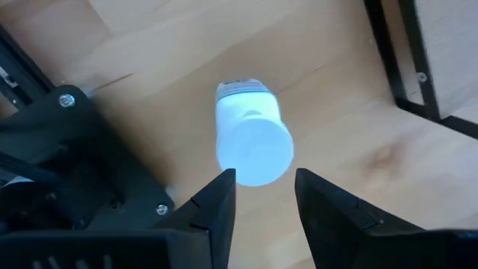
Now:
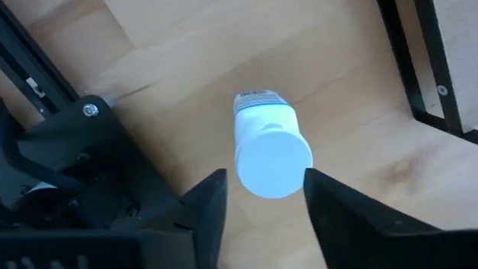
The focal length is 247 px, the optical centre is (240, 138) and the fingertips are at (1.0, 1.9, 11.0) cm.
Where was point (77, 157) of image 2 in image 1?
[55, 150]
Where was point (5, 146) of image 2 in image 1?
out of view
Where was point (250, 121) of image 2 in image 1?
[230, 109]
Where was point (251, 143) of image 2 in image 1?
[232, 131]
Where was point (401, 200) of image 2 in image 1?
[382, 187]
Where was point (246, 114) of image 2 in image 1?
[227, 102]
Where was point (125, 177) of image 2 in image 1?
[107, 169]
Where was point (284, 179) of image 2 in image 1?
[267, 166]
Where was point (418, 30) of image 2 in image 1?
[399, 17]
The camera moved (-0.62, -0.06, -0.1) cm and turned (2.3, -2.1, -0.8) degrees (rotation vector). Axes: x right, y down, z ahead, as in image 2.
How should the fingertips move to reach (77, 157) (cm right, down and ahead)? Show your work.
Same point in image 1: (55, 150)
Lens distortion: small
With the camera's turn undone = (55, 150) rotated by (-2.3, 2.1, 0.8) degrees = (68, 157)
Shift in x = 68 - 77 = -9 px, too small to triangulate
Estimated depth: about 17.8 cm
Right of the camera: about -12.0 cm
Down from the camera: about 1.4 cm
Offset = (right, down, depth) - fingertips = (-12.0, 1.4, 17.8) - (1.0, 1.9, 11.0) = (-13.0, -0.5, 6.8) cm
Between the fingers? no
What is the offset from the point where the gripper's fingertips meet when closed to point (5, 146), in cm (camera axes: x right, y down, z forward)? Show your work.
Same point in image 1: out of view, so can't triangulate
Estimated depth: about 15.3 cm
Right of the camera: about -14.8 cm
Down from the camera: about 0.5 cm
Offset = (right, down, depth) - fingertips = (-14.8, 0.5, 15.3) - (1.0, 1.9, 11.0) = (-15.8, -1.4, 4.3) cm
Between the fingers? no
